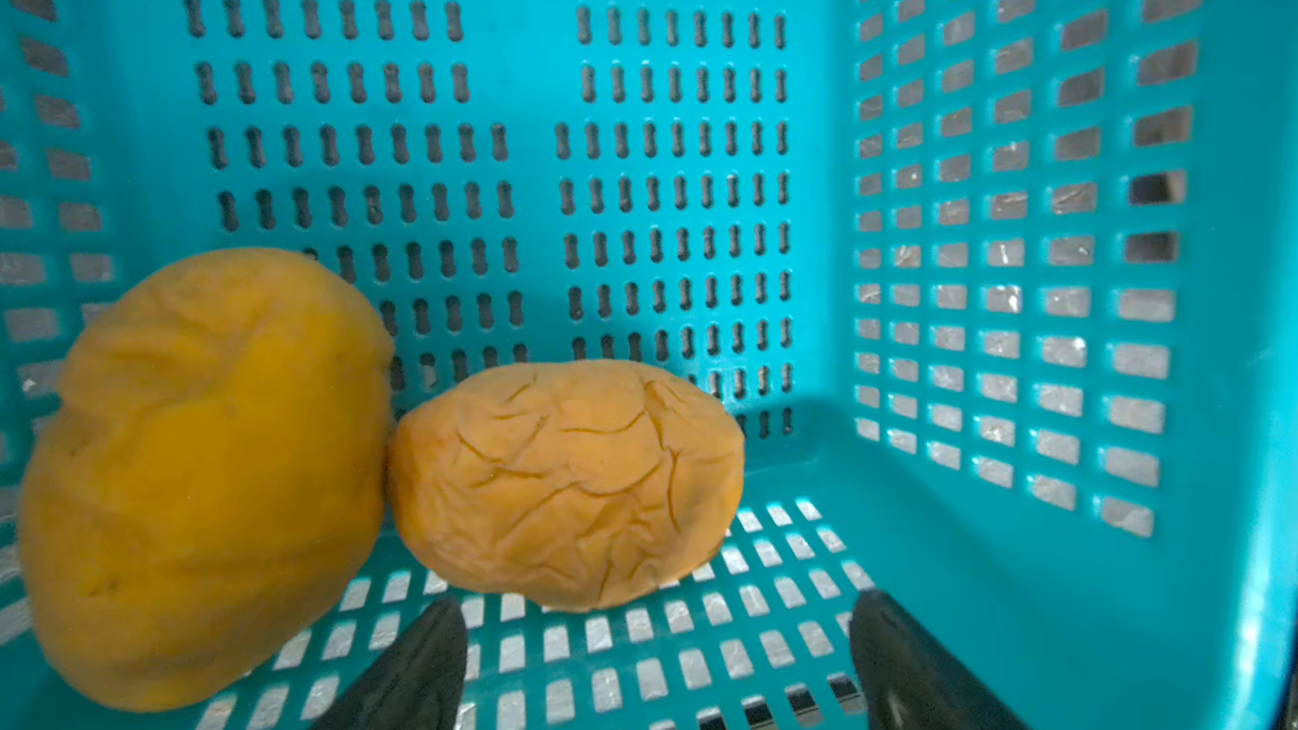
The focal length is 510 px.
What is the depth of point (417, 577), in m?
0.14
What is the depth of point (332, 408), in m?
0.11
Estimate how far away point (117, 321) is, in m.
0.09
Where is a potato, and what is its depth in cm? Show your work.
Pixel: (564, 487)
Opposite edges: (388, 485), (742, 485)
Size in the image = 742 - 388 = 354 px
Actual size: about 8.4 cm
Distance = focal length * actual size / size in the image = 510 * 8.4 / 354 = 12.1 cm
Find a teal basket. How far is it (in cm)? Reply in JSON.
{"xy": [917, 159], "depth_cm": 14.3}
